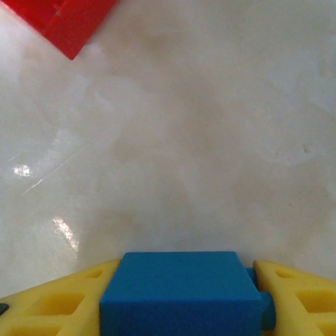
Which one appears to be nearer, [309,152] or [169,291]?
[169,291]

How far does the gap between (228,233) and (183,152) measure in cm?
3.2

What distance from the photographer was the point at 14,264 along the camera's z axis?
0.096 m

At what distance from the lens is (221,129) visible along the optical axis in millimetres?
92

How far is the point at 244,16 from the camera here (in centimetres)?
9.0

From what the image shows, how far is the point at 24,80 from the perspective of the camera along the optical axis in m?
0.093

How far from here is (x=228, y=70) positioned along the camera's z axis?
9.1 cm

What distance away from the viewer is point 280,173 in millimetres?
92

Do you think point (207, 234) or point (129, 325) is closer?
point (129, 325)

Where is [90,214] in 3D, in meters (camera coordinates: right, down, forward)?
(-0.026, 0.016, 0.094)

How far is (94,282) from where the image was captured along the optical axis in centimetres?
7.5

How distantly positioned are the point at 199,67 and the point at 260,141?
32mm

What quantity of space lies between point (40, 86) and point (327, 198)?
0.341 feet

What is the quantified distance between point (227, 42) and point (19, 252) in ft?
0.325

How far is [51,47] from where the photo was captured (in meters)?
0.092

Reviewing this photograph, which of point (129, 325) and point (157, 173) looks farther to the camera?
point (157, 173)

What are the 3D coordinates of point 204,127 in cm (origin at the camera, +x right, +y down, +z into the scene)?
(1.2, -1.3, 9.2)
